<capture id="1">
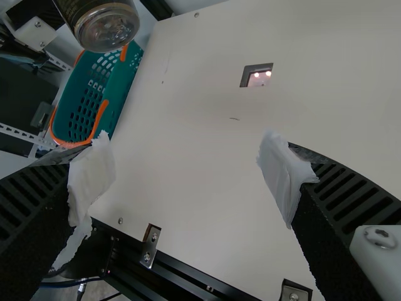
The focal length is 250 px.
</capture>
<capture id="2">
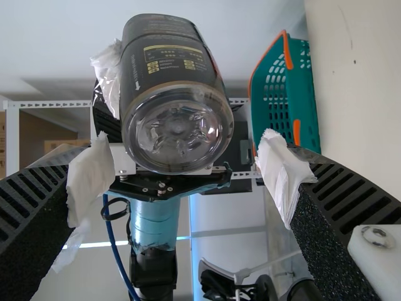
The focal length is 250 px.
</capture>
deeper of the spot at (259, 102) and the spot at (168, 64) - the spot at (259, 102)
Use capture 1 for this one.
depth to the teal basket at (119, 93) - 68.9 centimetres
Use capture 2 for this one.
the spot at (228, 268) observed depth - 251.1 centimetres
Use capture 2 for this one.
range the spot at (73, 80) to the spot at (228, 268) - 224.2 centimetres
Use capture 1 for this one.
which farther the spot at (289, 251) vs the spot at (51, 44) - the spot at (51, 44)
